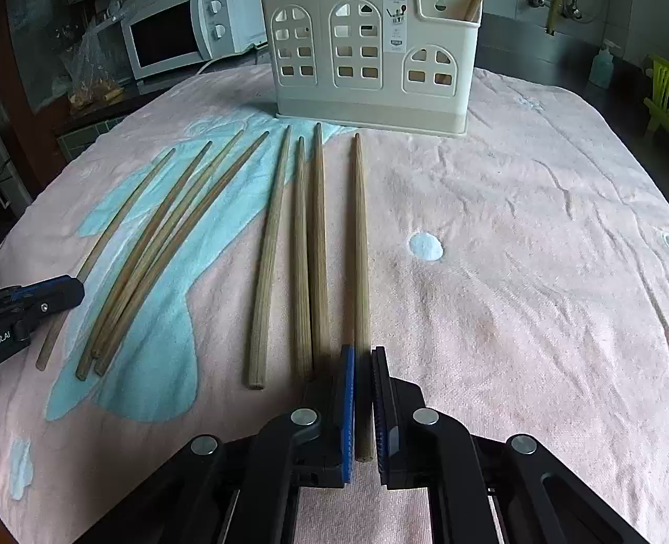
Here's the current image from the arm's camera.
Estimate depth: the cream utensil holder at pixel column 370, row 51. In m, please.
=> around 0.218 metres
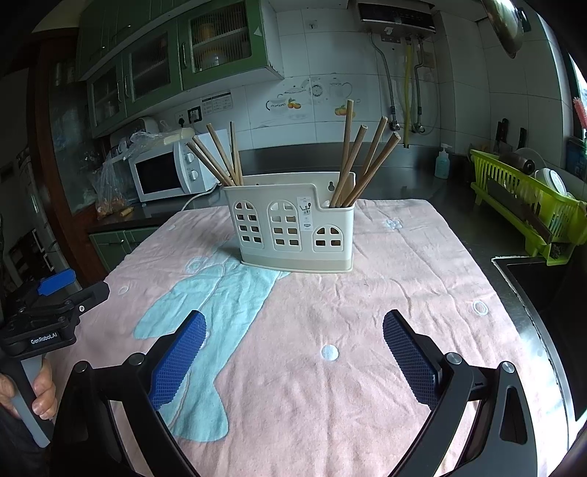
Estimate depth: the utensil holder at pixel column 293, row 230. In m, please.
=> around 0.326 metres
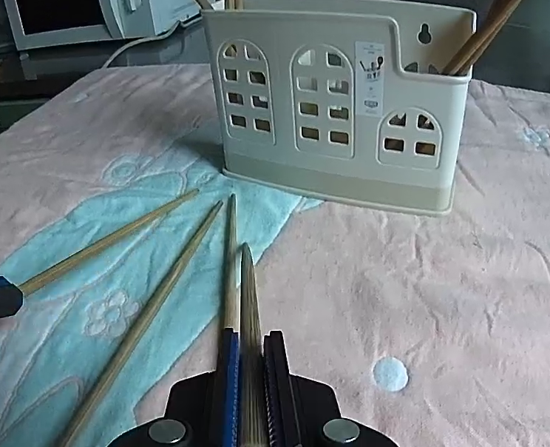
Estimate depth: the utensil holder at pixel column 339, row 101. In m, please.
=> around 0.301 metres
